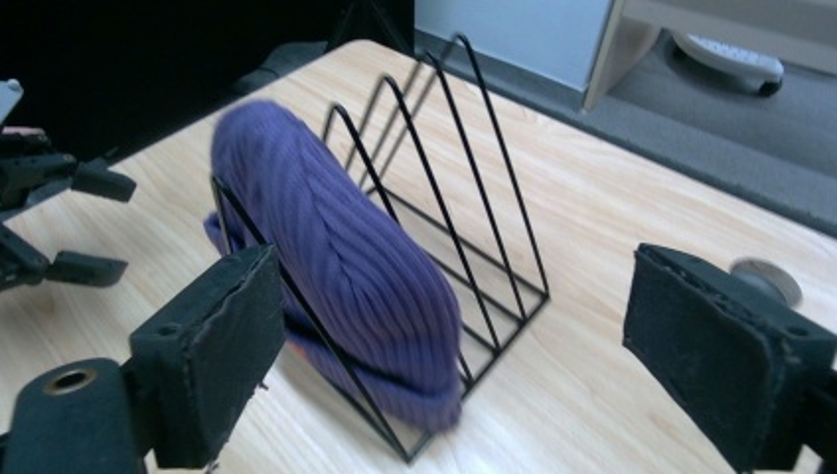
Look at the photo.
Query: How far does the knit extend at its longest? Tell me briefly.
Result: The estimated length of the knit is 19.9 cm.
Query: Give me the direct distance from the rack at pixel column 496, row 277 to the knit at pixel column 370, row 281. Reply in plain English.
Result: Straight-line distance, the rack at pixel column 496, row 277 to the knit at pixel column 370, row 281: 18.4 cm.
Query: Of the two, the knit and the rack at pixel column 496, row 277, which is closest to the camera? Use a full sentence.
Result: Of the knit and the rack at pixel column 496, row 277, the shallower in depth is the knit.
